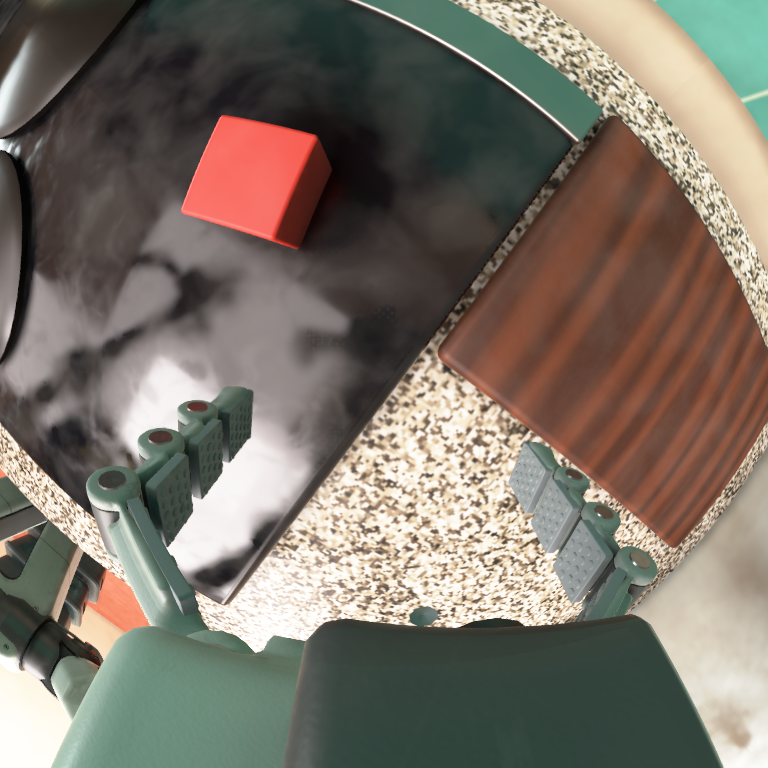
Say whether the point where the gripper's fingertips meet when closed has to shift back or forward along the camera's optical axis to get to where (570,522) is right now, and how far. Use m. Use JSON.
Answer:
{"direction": "back", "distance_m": 0.043}

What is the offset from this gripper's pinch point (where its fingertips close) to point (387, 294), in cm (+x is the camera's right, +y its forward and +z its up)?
(0.0, 4.4, 7.2)

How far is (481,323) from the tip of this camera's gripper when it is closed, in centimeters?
9.5

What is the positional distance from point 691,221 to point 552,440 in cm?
19.9

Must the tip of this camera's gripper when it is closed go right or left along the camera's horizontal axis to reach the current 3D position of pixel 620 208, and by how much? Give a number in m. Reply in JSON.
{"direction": "right", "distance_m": 0.151}

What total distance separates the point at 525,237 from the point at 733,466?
0.33m

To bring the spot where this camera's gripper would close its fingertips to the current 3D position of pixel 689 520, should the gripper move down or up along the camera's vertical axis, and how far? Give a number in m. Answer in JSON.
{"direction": "down", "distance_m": 0.115}

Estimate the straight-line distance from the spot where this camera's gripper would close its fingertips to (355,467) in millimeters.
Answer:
101

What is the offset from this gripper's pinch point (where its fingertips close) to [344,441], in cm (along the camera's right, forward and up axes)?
(-2.6, 6.9, -1.1)

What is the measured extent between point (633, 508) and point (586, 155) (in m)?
0.28

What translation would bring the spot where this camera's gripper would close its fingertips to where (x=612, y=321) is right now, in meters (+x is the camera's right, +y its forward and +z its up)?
(0.147, 0.051, 0.064)

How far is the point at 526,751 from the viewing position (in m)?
0.01

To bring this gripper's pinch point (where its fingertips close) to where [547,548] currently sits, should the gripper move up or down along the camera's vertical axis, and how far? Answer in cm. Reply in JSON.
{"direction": "down", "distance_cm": 3.5}

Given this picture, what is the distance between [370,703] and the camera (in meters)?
0.01

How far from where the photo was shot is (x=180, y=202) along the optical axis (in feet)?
0.56

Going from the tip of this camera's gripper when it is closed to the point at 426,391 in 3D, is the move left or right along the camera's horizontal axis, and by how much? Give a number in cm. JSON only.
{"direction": "right", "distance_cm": 2.5}

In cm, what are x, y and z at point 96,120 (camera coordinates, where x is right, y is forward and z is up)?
(-20.7, 14.8, 19.0)

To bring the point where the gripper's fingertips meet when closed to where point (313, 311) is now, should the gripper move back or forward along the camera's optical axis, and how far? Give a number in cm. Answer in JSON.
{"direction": "forward", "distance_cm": 4.6}

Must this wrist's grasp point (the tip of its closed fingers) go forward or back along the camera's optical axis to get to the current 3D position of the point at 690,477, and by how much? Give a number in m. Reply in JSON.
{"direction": "forward", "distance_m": 0.089}

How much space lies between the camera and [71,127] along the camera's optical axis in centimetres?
14.6
